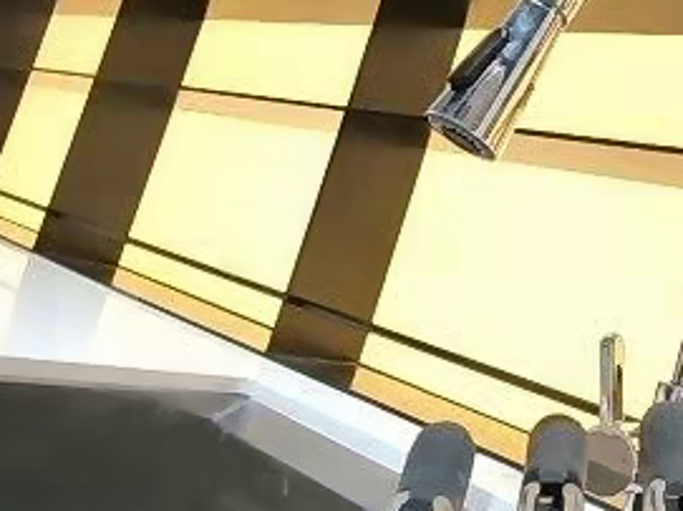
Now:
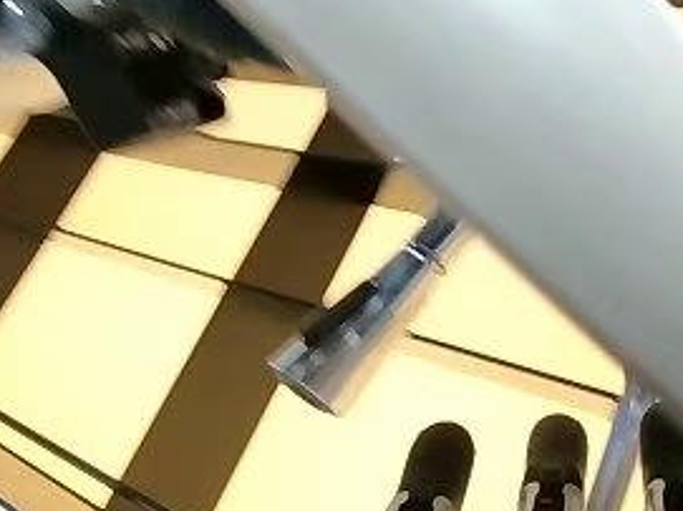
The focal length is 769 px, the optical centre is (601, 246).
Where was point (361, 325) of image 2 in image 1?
[505, 63]
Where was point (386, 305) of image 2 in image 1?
[523, 49]
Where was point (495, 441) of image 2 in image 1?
[615, 223]
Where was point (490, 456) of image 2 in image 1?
[612, 237]
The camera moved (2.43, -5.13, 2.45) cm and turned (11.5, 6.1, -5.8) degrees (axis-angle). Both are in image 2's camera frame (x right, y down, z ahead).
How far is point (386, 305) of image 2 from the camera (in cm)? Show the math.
In image 1: (523, 49)
Lens distortion: small
Without the rotation = (523, 49) rotated by (-11.5, -6.1, 5.8) degrees = (455, 195)
Disparity in y = 195 - 305 = -110 px
Pixels from centre = 195 - 246 = -51 px
Depth = (focal length × move down - pixels from centre × move ahead) / disparity = (769 × (-5.13) - (-51) × 2.45) / (-110) = (-3944.97 - (-124.95)) / (-110) = -3820.02 / (-110) = 34.7 cm
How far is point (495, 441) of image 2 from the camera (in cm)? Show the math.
In image 1: (615, 223)
Lens distortion: small
Without the rotation = (615, 223) rotated by (-11.5, -6.1, 5.8) degrees = (527, 376)
Disparity in y = 376 - 441 = -65 px
Pixels from centre = 376 - 246 = 130 px
Depth = (focal length × move down - pixels from centre × move ahead) / disparity = (769 × (-5.13) - 130 × 2.45) / (-65) = (-3944.97 - 318.5) / (-65) = -4263.47 / (-65) = 65.6 cm
